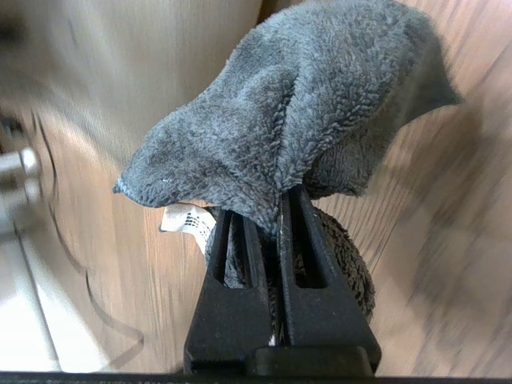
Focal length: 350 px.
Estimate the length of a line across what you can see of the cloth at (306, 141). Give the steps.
Real size ≈ 7.2 cm
Edge pixels: (229, 58), (357, 196)
Size in the image = sqrt((357 - 229)^2 + (196 - 58)^2) = 188 px
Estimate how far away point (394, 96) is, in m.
0.126
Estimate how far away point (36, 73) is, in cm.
27.7
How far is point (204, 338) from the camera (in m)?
0.073
